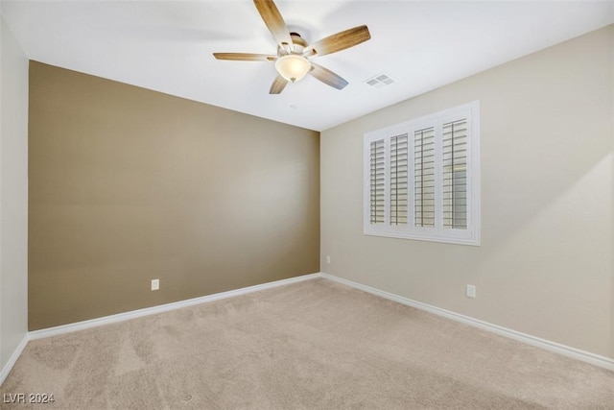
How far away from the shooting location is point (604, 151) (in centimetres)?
205

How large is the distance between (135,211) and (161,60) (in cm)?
165

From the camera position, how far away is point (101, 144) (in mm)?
2805

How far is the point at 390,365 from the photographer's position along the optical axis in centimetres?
207

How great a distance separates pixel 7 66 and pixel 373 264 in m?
4.23

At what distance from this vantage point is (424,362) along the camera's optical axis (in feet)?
6.93

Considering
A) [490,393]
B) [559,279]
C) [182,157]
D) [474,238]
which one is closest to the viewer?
[490,393]

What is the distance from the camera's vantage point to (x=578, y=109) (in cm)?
217

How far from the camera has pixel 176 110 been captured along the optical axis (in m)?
3.27

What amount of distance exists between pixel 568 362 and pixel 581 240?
994 mm

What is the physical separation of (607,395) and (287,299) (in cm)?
293

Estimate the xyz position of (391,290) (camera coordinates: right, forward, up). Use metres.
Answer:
(1.16, 3.53, -1.16)

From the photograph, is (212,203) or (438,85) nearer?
(438,85)

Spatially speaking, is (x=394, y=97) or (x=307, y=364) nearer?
(x=307, y=364)

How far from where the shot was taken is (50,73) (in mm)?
2551

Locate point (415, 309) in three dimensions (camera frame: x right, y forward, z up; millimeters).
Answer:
(1336, 3180, -1283)

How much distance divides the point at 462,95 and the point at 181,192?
3517mm

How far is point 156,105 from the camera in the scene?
314 centimetres

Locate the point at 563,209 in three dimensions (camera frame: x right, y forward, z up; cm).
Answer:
(221, 223, -4)

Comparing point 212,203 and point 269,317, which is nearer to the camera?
point 269,317

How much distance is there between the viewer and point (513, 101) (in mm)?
2510

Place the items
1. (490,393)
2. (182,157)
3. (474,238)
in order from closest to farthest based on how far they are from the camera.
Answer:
1. (490,393)
2. (474,238)
3. (182,157)

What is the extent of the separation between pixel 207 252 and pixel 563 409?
3548 mm
